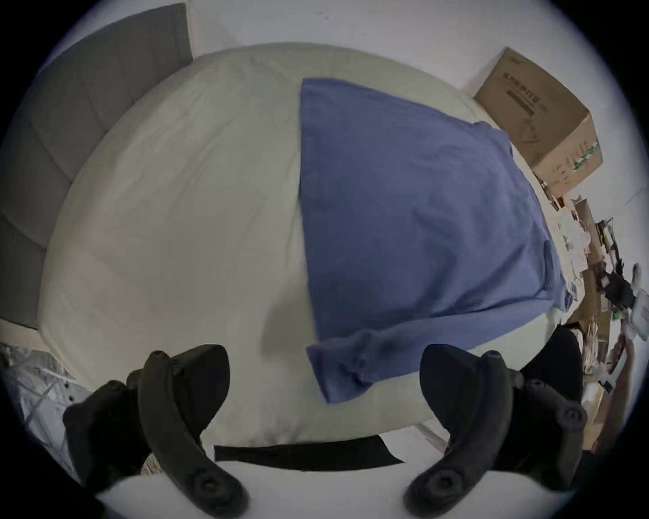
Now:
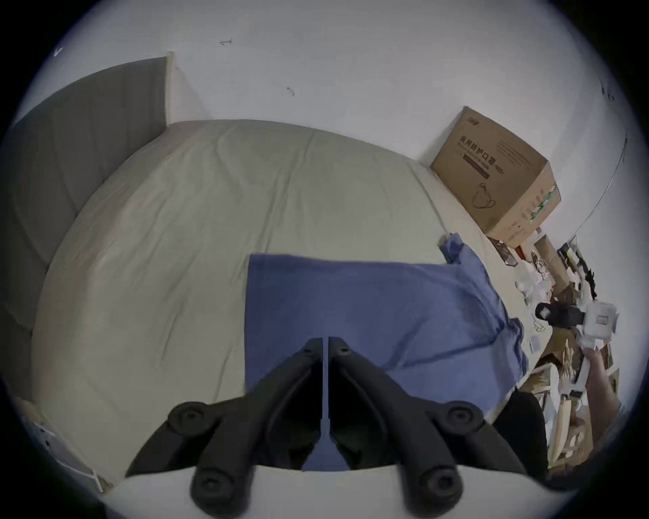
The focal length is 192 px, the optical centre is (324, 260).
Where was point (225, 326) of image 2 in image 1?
[273, 158]
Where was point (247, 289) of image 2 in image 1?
[299, 132]
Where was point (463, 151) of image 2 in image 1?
[507, 86]
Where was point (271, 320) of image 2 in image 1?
[327, 155]
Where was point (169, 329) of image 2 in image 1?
[203, 169]
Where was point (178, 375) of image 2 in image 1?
[205, 211]
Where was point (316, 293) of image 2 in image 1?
[375, 143]
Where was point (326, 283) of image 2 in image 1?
[384, 138]
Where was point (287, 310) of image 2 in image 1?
[345, 149]
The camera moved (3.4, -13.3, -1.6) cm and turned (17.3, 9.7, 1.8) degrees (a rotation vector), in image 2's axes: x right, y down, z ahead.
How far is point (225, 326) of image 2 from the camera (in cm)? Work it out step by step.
Same point in image 1: (273, 158)
Lens distortion: too large to triangulate
Depth by eye ≈ 21.2 cm
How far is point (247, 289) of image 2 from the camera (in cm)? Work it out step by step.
Same point in image 1: (299, 132)
Lens distortion: too large to triangulate
Depth by eye ≈ 25.1 cm
